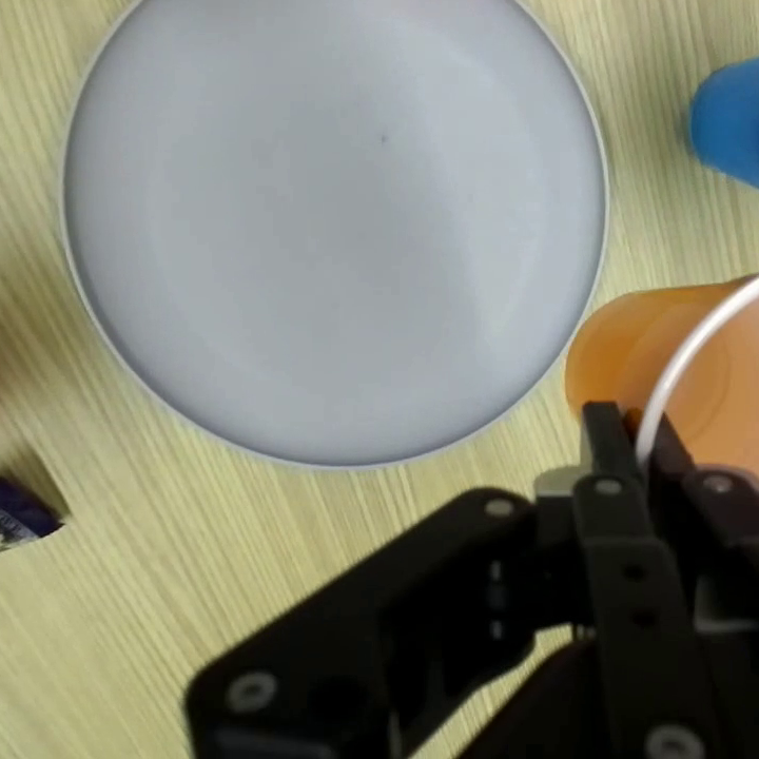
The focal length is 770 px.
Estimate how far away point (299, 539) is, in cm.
44.8
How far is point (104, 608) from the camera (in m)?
0.44
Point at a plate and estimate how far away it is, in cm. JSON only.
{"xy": [336, 164], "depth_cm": 38.4}
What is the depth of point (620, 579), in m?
0.10
